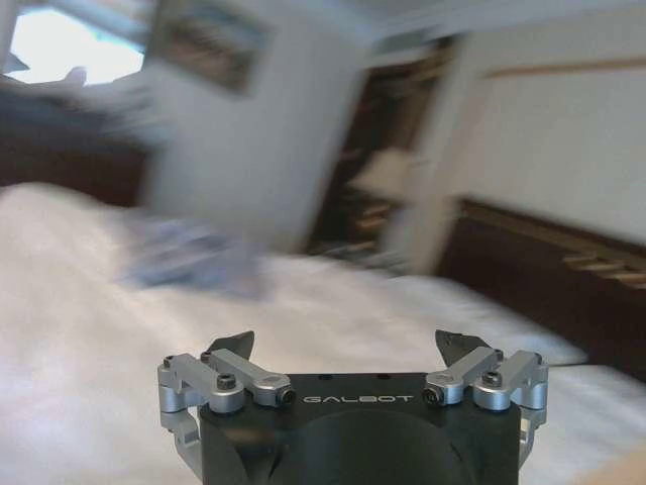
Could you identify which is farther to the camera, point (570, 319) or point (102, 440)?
point (570, 319)

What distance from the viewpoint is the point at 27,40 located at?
2592 millimetres

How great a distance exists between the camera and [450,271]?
2432mm

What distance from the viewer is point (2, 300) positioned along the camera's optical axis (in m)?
0.608

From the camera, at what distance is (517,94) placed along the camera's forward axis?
235.9 cm

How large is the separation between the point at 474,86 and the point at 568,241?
1333mm

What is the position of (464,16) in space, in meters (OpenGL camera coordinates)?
(1.021, 1.694, -2.885)

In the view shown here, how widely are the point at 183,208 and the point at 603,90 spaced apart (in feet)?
9.801

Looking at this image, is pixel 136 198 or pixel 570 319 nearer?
pixel 570 319

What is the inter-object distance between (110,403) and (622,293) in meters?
1.887

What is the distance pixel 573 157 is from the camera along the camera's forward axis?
1.987 m

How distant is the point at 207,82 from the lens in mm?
3147

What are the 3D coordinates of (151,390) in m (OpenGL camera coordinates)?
(-0.236, -0.194, -0.540)

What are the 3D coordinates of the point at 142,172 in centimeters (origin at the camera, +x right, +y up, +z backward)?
(-125.4, 52.4, -272.5)

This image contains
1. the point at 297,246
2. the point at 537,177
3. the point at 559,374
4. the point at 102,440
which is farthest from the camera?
the point at 297,246

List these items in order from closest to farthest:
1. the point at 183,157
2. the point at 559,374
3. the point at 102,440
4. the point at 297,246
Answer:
the point at 102,440, the point at 559,374, the point at 183,157, the point at 297,246

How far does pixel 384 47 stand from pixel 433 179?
1.671m

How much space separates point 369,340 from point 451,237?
164.1cm

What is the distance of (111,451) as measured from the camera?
0.434m

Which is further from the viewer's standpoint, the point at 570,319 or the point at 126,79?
the point at 126,79

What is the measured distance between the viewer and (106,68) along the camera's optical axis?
8.480 ft

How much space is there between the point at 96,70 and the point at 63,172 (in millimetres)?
699

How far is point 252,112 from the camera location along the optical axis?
11.102 feet
